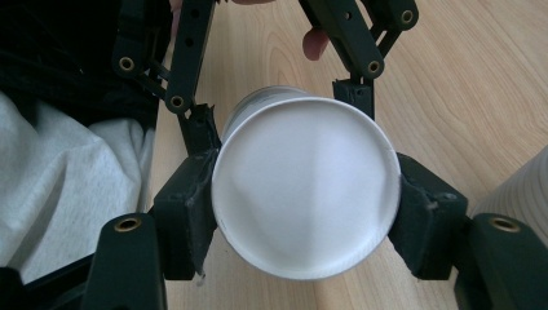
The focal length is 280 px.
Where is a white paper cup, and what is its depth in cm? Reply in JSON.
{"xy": [305, 185], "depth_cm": 8.0}
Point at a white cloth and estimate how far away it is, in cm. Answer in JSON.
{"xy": [75, 167], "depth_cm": 21.7}
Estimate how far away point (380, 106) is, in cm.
24.1
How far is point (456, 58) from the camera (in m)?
0.26
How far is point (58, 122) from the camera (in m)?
0.24
